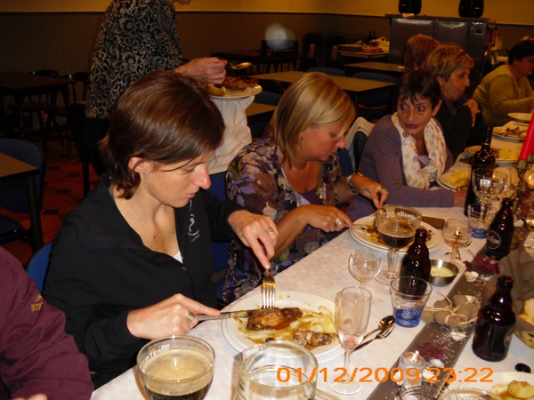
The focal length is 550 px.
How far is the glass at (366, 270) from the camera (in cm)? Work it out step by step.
Endpoints: (363, 248), (363, 286)
Real size: about 8.7 cm
Size in the image = 286 - 248 = 38 px
Distance from the camera = focal length * real size / size in the image = 550 * 8.7 / 38 = 125.9 cm
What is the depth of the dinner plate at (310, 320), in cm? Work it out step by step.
Endpoints: (222, 331), (342, 348)
Real size: about 24.9 cm
Size in the image = sqrt((342 - 222)^2 + (348 - 331)^2) = 121 px
Distance from the camera = focal length * real size / size in the image = 550 * 24.9 / 121 = 113.2 cm
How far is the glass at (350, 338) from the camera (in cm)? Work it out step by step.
Endpoints: (355, 286), (348, 395)
Real size: about 18.9 cm
Size in the image = sqrt((355 - 348)^2 + (395 - 286)^2) = 109 px
Distance from the camera = focal length * real size / size in the image = 550 * 18.9 / 109 = 95.4 cm
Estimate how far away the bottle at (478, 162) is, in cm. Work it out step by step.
Endpoints: (491, 126), (466, 215)
Real size: about 31.9 cm
Size in the image = sqrt((491 - 466)^2 + (215 - 126)^2) = 92 px
Distance from the camera = focal length * real size / size in the image = 550 * 31.9 / 92 = 190.7 cm
